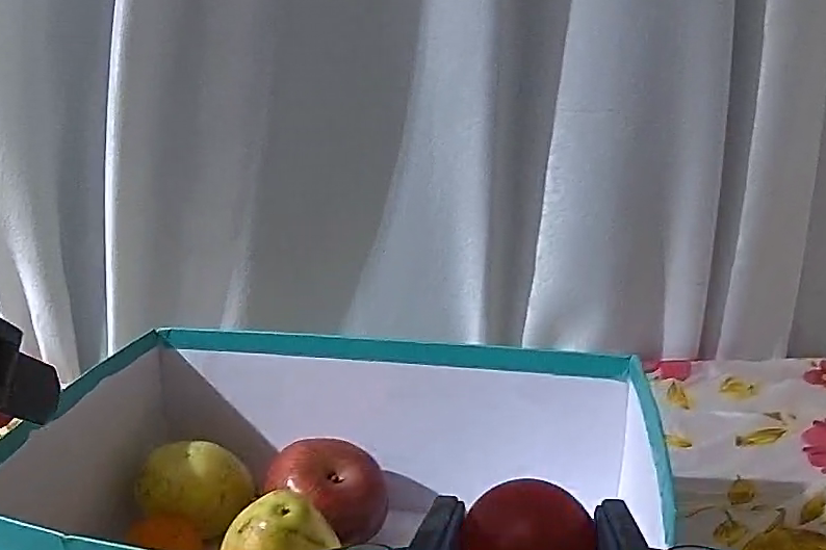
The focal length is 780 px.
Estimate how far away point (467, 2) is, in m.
0.53
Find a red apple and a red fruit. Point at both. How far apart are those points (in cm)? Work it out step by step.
Red apple: pixel (344, 483), depth ≈ 39.3 cm
Red fruit: pixel (528, 540), depth ≈ 12.9 cm
Offset across the image ≈ 10.4 cm
Depth offset = 39.3 - 12.9 = 26.4 cm
Distance = √(offset across the image² + depth offset²) = √(10.4² + 26.4²) = 28.4 cm
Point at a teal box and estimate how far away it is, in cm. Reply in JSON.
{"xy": [211, 389], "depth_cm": 43.7}
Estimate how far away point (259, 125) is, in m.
0.54
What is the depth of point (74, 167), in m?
0.52
